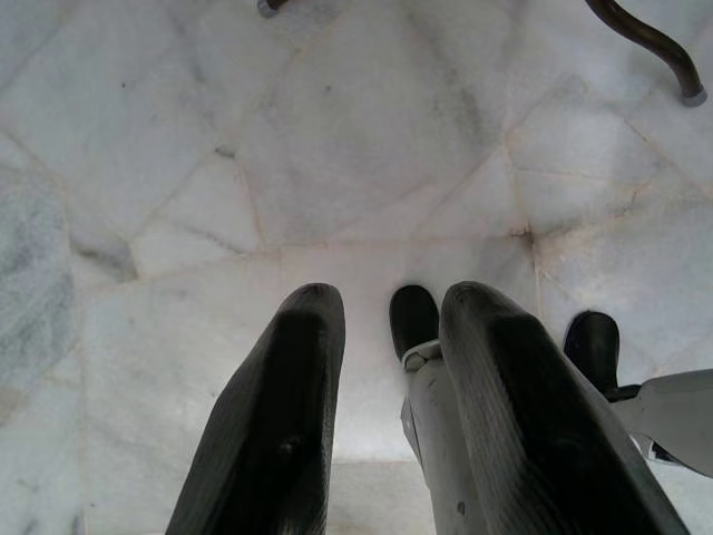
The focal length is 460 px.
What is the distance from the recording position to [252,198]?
0.687 meters

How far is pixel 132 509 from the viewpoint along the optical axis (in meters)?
0.696

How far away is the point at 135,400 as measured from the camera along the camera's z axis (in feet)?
2.289

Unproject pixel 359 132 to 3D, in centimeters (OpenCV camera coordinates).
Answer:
(0.0, -20.4, 68.0)

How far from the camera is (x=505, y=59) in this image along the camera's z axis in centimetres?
67.1

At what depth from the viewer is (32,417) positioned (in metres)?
0.707

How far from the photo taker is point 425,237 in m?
0.672

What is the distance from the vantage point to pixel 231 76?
692 millimetres

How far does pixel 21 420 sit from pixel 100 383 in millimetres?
142

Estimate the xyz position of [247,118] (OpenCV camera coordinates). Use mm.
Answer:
(-171, -227, 689)

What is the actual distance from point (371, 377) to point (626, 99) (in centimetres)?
55.8

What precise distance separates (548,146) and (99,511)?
2.899 ft

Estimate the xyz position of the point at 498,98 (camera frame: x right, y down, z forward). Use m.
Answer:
(0.207, -0.252, 0.670)

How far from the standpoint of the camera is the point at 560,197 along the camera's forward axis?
663mm

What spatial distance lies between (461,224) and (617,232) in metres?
0.228

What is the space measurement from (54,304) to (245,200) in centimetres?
34.8

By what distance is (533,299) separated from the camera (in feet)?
2.173

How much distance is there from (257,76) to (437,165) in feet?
1.005
